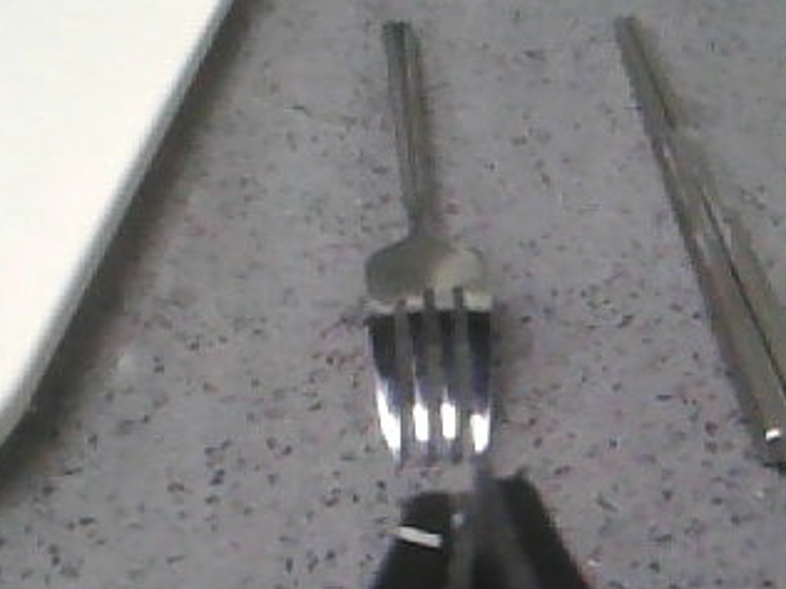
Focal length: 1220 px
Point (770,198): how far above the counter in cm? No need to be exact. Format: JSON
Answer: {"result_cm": 0}
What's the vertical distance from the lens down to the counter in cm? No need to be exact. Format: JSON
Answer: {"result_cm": 15}
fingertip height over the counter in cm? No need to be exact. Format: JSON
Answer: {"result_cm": 6}
